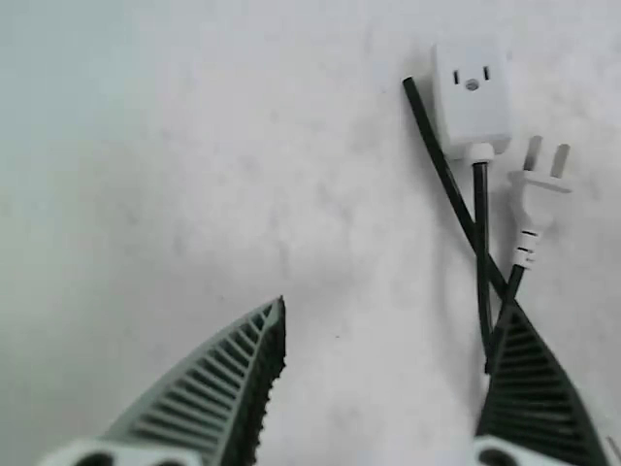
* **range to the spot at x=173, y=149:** 203 millimetres
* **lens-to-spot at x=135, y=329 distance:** 195 millimetres
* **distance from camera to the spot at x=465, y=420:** 170 millimetres
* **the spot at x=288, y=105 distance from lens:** 196 millimetres
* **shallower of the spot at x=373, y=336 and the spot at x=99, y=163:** the spot at x=373, y=336
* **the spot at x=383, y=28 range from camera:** 193 millimetres
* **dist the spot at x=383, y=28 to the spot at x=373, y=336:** 132 millimetres
